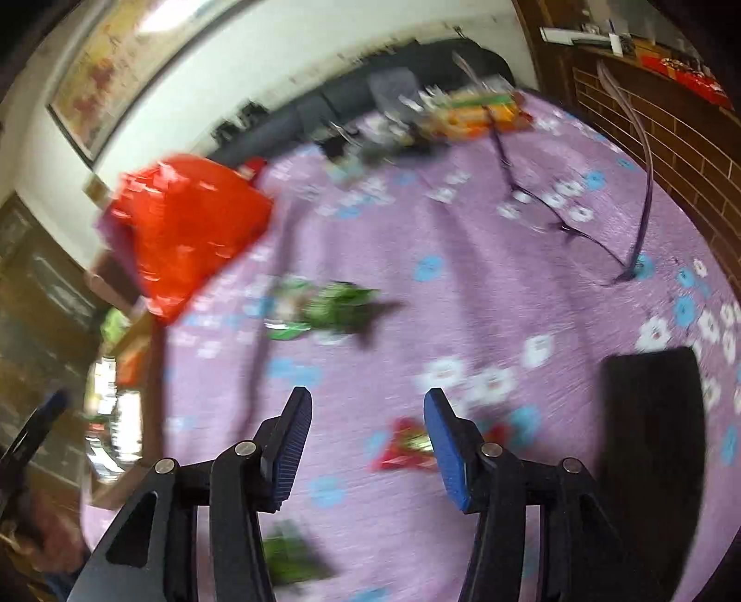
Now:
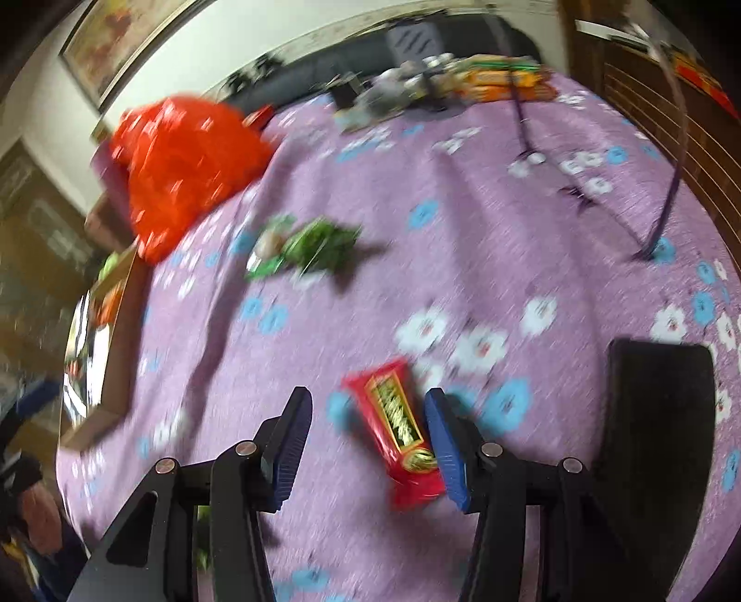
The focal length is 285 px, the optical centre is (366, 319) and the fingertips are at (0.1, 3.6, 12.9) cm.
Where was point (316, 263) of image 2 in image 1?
[338, 324]
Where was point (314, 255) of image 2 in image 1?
[336, 317]
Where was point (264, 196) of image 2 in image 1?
[273, 257]
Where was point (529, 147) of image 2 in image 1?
[514, 185]
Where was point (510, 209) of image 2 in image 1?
[504, 252]
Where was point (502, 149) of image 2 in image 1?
[490, 191]
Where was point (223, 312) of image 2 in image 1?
[250, 370]
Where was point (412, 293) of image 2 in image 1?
[429, 343]
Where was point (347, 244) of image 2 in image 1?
[365, 304]
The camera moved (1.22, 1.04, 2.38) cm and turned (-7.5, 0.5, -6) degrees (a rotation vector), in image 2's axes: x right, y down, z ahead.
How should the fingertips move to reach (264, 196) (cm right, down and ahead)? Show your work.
Same point in image 1: (273, 257)
Lens distortion: too large to triangulate
Estimated depth ≈ 25.9 cm
Right of the camera ≈ -10.4 cm
Down from the camera ≈ -12.7 cm
Offset = (right, down, depth) - fingertips = (-10.4, -12.7, 25.9) - (0.1, 3.6, 12.9) = (-10.5, -16.3, 13.0) cm
Would the fingertips close on that exact spot? no
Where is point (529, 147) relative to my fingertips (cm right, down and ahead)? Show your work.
Same point in image 1: (514, 185)
Lens distortion: too large to triangulate
Estimated depth ≈ 18.4 cm
Right of the camera ≈ 14.3 cm
Down from the camera ≈ -15.1 cm
Offset = (right, down, depth) - fingertips = (14.3, -15.1, 18.4) - (0.1, 3.6, 12.9) = (14.2, -18.7, 5.5) cm
Would the fingertips close on that exact spot? no
